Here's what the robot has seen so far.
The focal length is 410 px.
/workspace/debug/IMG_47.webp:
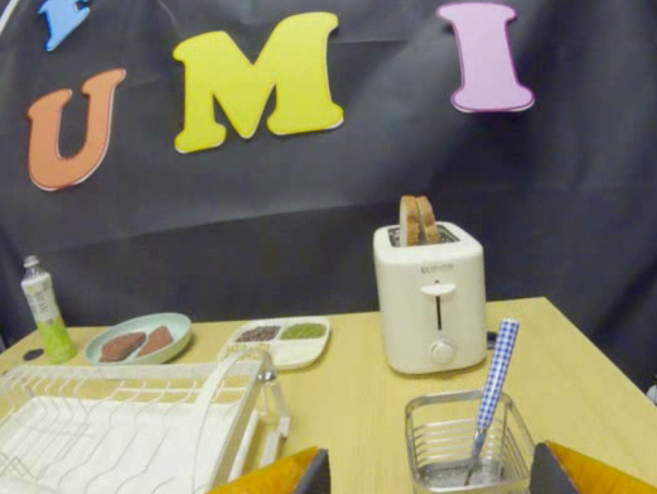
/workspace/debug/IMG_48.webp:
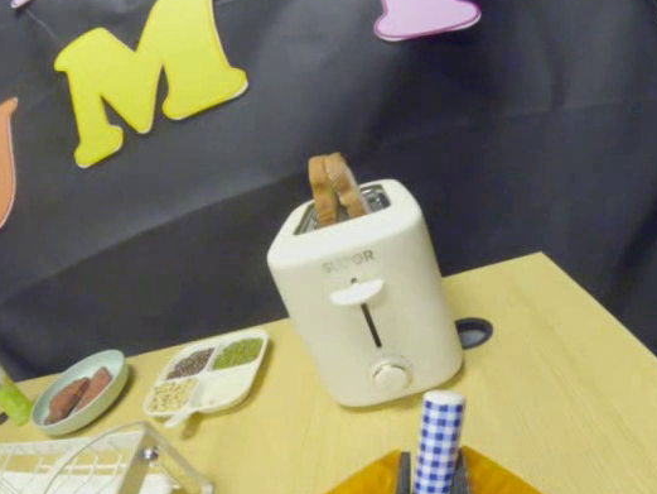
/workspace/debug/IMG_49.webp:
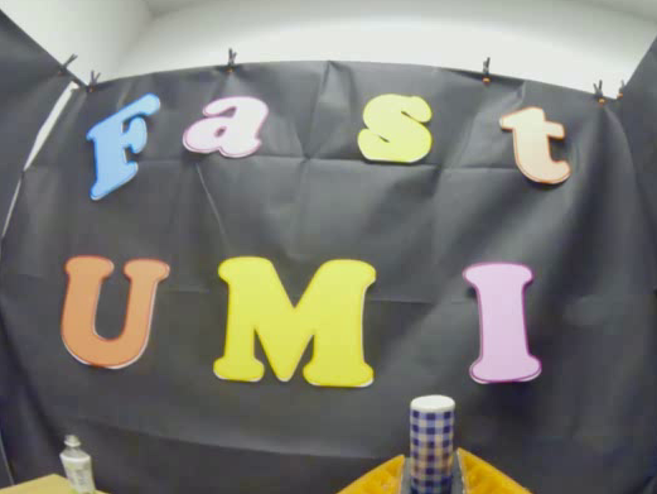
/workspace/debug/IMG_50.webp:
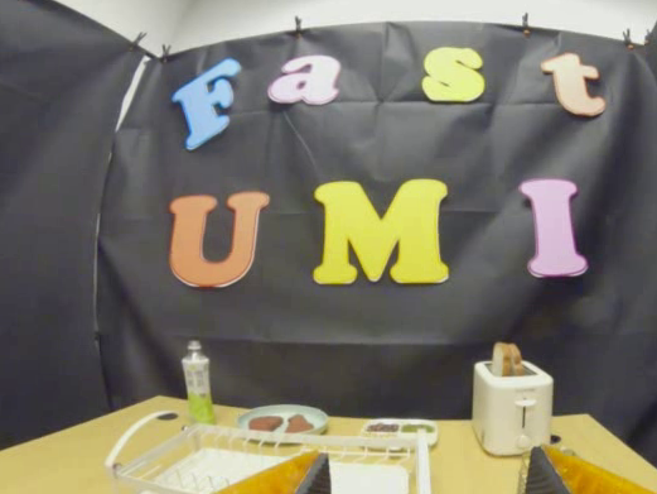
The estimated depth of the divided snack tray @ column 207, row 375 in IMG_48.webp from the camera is 17.6 in.
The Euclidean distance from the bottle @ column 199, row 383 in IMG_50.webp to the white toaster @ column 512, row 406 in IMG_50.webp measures 25.0 in.
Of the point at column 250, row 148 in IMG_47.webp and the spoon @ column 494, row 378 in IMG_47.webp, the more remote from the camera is the point at column 250, row 148 in IMG_47.webp.
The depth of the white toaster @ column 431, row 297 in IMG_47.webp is 16.0 in.
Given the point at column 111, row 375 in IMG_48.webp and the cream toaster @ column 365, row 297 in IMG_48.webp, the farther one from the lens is the point at column 111, row 375 in IMG_48.webp.
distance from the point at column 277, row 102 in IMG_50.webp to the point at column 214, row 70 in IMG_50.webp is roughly 13.5 in
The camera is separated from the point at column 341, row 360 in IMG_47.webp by 20.3 in.
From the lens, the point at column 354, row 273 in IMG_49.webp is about 34.7 in away.
